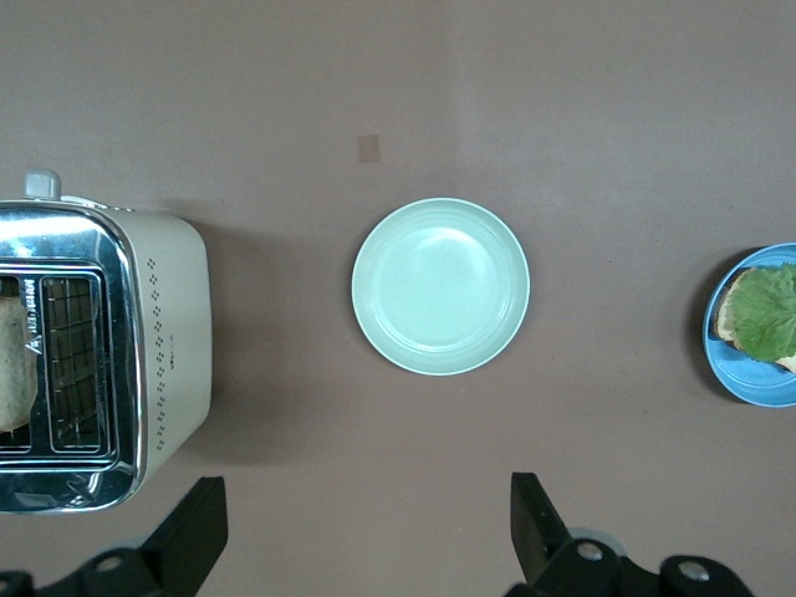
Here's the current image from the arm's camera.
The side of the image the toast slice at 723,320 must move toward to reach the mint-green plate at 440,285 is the left.
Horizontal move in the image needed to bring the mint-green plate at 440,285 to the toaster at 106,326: left.
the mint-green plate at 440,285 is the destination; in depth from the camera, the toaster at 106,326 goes farther
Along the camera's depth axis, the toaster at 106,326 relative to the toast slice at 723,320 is closer.
